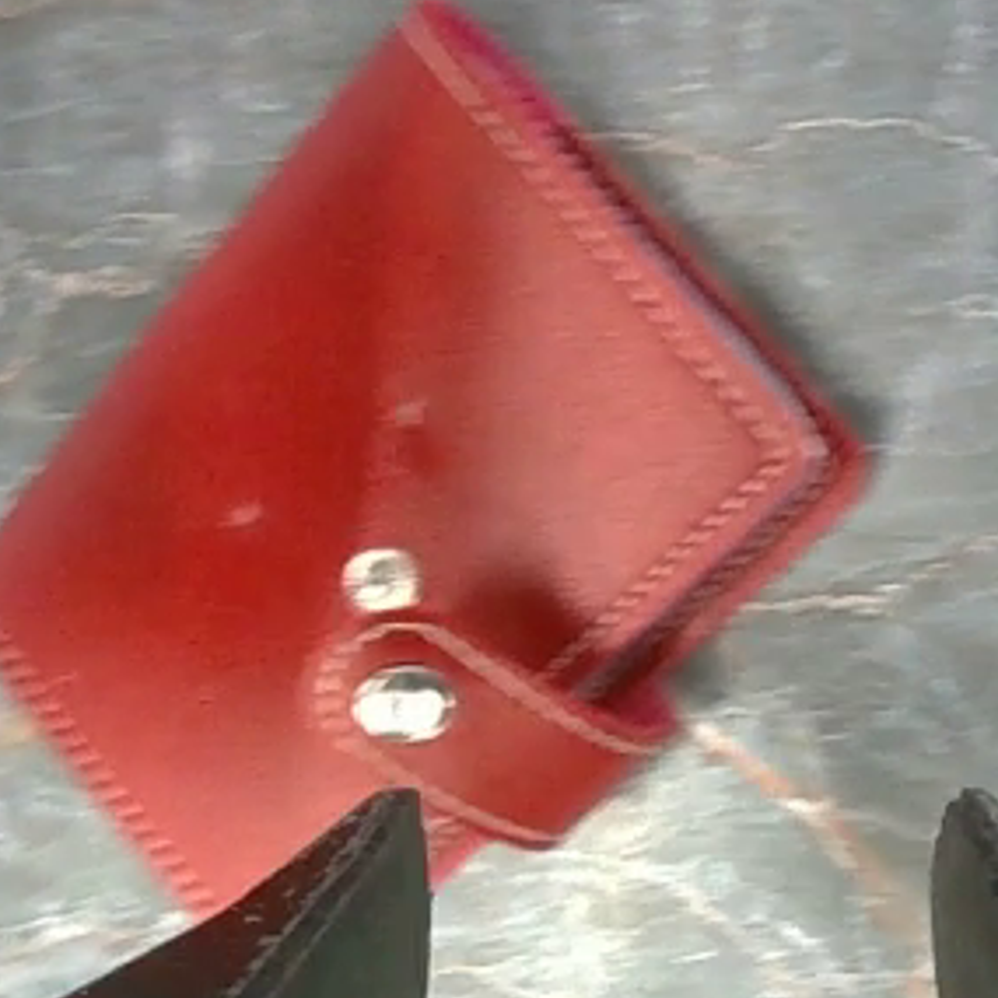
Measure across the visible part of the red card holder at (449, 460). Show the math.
Physical size ~ 8.4 cm
Edge pixels: (157, 323), (668, 744)
Size in the image = sqrt((668 - 157)**2 + (744 - 323)**2) = 662 px
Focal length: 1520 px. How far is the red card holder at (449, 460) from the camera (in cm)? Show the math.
Depth = focal length * physical size / size in the image = 1520 * 8.4 / 662 = 19.3 cm
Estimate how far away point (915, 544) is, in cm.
18.5
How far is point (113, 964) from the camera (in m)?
0.234
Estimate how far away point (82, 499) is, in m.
0.199
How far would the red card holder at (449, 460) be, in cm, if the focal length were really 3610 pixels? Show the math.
Depth = focal length * physical size / size in the image = 3610 * 8.4 / 662 = 45.8 cm
